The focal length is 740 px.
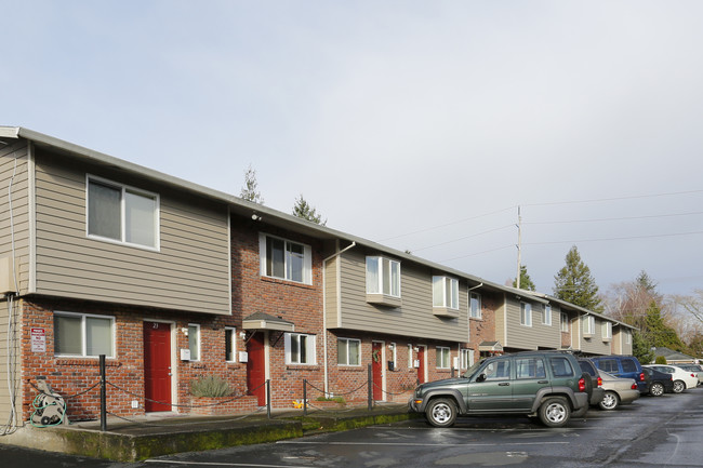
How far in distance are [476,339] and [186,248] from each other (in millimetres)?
21340

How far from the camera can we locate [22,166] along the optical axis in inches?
543

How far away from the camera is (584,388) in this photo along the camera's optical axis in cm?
1802

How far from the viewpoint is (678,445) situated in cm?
1317

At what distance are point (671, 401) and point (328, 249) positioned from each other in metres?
15.2

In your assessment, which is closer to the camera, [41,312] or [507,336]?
[41,312]

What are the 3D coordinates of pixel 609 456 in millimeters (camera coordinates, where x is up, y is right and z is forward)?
(-3610, 4180, 11914)

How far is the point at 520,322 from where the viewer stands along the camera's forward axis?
3988 cm

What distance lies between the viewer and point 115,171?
1534 cm

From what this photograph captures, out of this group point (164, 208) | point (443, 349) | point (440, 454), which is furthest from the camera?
point (443, 349)

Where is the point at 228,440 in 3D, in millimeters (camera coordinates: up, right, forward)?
(-3806, -2262, 13547)

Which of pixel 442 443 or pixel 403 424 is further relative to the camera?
pixel 403 424

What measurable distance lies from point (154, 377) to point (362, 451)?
5.79 m

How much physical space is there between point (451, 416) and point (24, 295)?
33.3ft

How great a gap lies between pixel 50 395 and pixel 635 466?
9954 millimetres

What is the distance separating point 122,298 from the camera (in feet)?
49.6

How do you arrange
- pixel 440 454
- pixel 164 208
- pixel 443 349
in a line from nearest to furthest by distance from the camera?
pixel 440 454 → pixel 164 208 → pixel 443 349

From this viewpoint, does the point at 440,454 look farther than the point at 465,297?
No

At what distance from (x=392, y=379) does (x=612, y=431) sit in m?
12.1

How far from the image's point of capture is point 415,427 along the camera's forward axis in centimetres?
1795

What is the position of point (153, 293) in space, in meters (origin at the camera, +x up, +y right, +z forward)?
(-1.29, -4.30, 15.91)

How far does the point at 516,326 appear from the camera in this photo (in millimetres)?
39156

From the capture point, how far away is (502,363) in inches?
709
